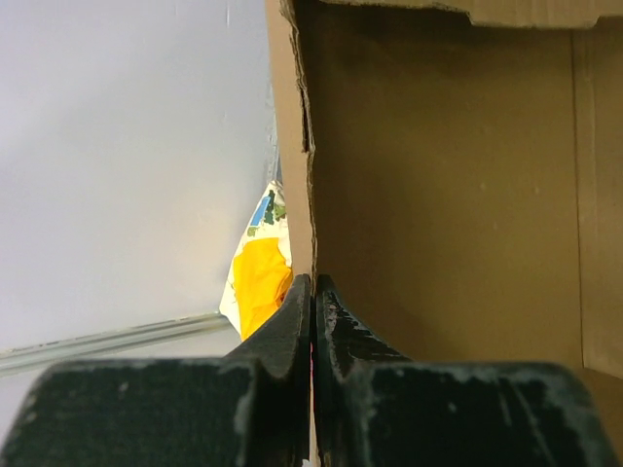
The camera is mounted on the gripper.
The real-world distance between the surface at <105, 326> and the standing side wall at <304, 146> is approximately 759 mm.
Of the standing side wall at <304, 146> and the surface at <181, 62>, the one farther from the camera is the surface at <181, 62>.
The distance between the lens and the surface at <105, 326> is 732 mm.
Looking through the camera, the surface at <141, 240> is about 668 mm away.
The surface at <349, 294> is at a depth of 182 mm.
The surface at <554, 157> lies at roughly 213 mm from the camera.
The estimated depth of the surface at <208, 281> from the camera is 777 mm.
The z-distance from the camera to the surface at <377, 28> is 180 mm.
